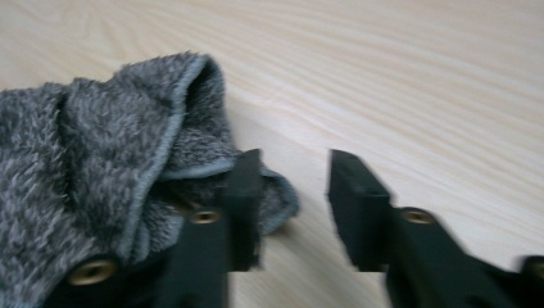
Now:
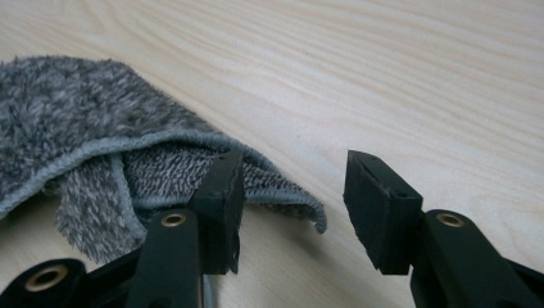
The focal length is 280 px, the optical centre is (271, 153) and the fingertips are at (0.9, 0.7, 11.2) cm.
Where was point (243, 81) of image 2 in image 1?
[263, 116]
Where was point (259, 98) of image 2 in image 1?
[279, 134]
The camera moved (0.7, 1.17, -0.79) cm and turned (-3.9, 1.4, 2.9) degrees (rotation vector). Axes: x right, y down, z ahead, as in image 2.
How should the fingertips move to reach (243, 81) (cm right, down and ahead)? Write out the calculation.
In image 1: (263, 116)
Lens distortion: small
Without the rotation = (263, 116) rotated by (3.9, -1.4, -2.9) degrees = (254, 97)
Parallax in y = 97 − 81 = 16 px
Pixels from centre = 97 − 153 = -56 px
Depth = (focal length × move down − pixels from centre × move ahead) / parallax = (280 × 1.17 − (-56) × (-0.79)) / 16 = (327.6 − 44.24) / 16 = 283.36 / 16 = 17.7 cm
Right of the camera = (x − centre x) × depth / focal length = (243 − 271) × 17.7 / 280 = -1.8 cm
Down from the camera = (y − centre y) × depth / focal length = (81 − 153) × 17.7 / 280 = -4.6 cm
Offset = (right, down, depth) − fingertips = (-1.8, -4.6, 17.7) − (0.9, 0.7, 11.2) = (-2.7, -5.3, 6.5) cm
Between the fingers? no
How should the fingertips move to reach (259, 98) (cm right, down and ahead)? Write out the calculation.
In image 1: (279, 134)
Lens distortion: small
Without the rotation = (279, 134) rotated by (3.9, -1.4, -2.9) degrees = (271, 115)
Parallax in y = 115 − 98 = 17 px
Pixels from centre = 115 − 153 = -38 px
Depth = (focal length × move down − pixels from centre × move ahead) / parallax = (280 × 1.17 − (-38) × (-0.79)) / 17 = (327.6 − 30.02) / 17 = 297.58 / 17 = 17.5 cm
Right of the camera = (x − centre x) × depth / focal length = (259 − 271) × 17.5 / 280 = -0.8 cm
Down from the camera = (y − centre y) × depth / focal length = (98 − 153) × 17.5 / 280 = -3.4 cm
Offset = (right, down, depth) − fingertips = (-0.8, -3.4, 17.5) − (0.9, 0.7, 11.2) = (-1.7, -4.1, 6.3) cm
Between the fingers? no
